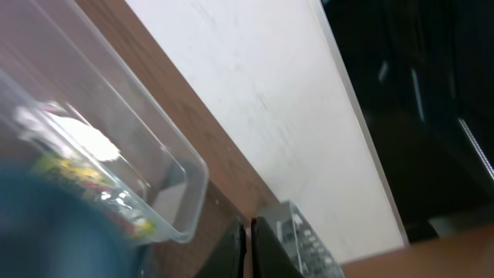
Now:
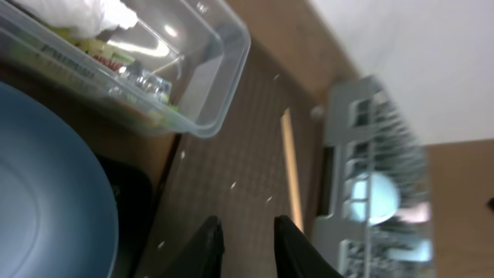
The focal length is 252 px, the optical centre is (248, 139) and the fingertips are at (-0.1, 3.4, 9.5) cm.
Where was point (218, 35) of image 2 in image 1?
[182, 168]
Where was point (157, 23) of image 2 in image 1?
[133, 158]
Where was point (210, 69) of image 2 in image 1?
[175, 192]
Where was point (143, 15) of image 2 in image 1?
[124, 152]
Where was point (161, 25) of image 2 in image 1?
[136, 160]
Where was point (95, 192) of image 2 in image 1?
out of view
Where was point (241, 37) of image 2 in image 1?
[201, 170]
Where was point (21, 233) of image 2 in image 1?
out of view
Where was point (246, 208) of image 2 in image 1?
out of view
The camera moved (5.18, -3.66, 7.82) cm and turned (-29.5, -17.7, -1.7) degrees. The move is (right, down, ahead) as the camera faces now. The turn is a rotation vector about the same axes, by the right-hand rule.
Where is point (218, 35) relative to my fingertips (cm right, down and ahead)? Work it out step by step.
In image 1: (182, 168)
Lens distortion: small
Corrected for the turn = (182, 168) rotated by (29.5, 17.7, 1.7) degrees = (262, 32)
Disparity in x = 262 - 218 = 44 px
Pixels from centre = 262 - 248 = 14 px
Depth = (focal length · move right - pixels from centre · move ahead) / disparity = (252 · 5.18 - 14 · 7.82) / 44 = (1305.36 - 109.48) / 44 = 1195.88 / 44 = 27.2 cm
Right of the camera ≈ -3.4 cm
Down from the camera ≈ -11.3 cm
From the fingertips = (right, down, depth) - fingertips = (-3.4, -11.3, 27.2) - (-0.1, 3.4, 9.5) = (-3.3, -14.7, 17.7) cm
Between the fingers? no
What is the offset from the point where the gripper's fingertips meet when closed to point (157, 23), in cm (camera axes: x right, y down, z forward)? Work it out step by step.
In image 1: (133, 158)
Lens distortion: small
Corrected for the turn = (133, 158) rotated by (29.5, 17.7, 1.7) degrees = (214, 21)
Disparity in x = 214 - 157 = 57 px
Pixels from centre = 214 - 248 = -34 px
Depth = (focal length · move right - pixels from centre · move ahead) / disparity = (252 · 5.18 - (-34) · 7.82) / 57 = (1305.36 - (-265.88)) / 57 = 1571.24 / 57 = 27.6 cm
Right of the camera ≈ -10.1 cm
Down from the camera ≈ -12.9 cm
From the fingertips = (right, down, depth) - fingertips = (-10.1, -12.9, 27.6) - (-0.1, 3.4, 9.5) = (-10.0, -16.3, 18.1) cm
Between the fingers? no
